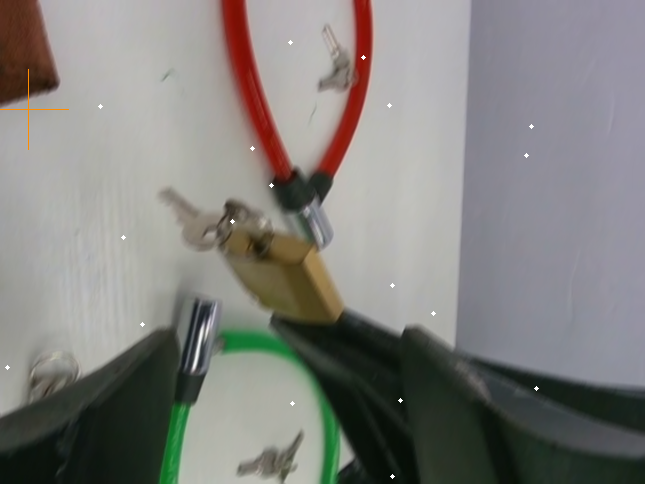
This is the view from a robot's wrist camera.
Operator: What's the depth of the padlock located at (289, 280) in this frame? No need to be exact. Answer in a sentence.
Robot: The z-distance from the camera to the padlock located at (289, 280) is 6 inches.
